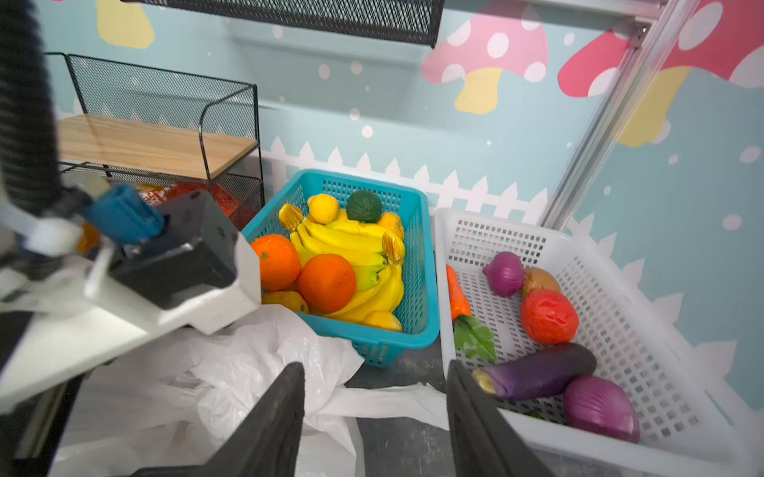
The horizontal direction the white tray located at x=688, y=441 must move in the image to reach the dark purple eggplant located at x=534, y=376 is left.
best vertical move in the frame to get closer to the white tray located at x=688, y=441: down
